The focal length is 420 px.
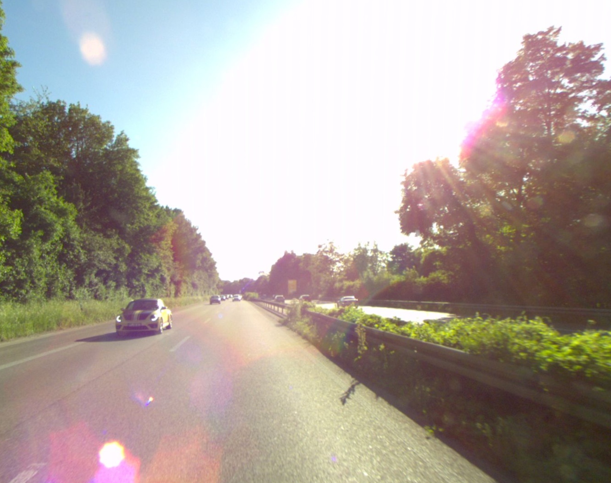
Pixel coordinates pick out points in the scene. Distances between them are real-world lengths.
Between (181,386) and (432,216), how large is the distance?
28116 millimetres

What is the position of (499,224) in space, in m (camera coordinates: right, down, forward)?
(15.75, -1.11, 38.90)

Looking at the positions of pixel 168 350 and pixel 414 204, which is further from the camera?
pixel 414 204

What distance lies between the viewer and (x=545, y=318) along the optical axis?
24.5 m

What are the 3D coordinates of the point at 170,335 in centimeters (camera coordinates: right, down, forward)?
(-564, 386, 1616)

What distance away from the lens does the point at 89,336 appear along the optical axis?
1617cm

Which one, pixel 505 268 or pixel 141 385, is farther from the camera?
pixel 505 268

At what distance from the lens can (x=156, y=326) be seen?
51.1 ft

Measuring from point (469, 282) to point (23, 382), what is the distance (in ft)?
111

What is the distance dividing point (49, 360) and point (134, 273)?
38118 millimetres

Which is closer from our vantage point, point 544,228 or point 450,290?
point 544,228

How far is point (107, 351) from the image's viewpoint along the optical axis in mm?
11548

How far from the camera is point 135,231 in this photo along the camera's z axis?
41.7 m

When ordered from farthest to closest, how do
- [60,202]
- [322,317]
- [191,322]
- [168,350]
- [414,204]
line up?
[414,204], [60,202], [191,322], [322,317], [168,350]

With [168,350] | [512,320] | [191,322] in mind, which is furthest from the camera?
[512,320]

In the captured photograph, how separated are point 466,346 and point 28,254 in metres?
25.5

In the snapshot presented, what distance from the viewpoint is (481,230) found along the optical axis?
37.1m

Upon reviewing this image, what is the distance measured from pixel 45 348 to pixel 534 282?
90.4 ft

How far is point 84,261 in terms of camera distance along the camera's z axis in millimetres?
29313

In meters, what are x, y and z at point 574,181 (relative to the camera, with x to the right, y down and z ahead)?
(12.85, -2.69, 23.65)

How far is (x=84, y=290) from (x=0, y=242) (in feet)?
33.9

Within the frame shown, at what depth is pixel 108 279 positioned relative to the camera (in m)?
36.1

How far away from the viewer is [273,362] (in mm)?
9746
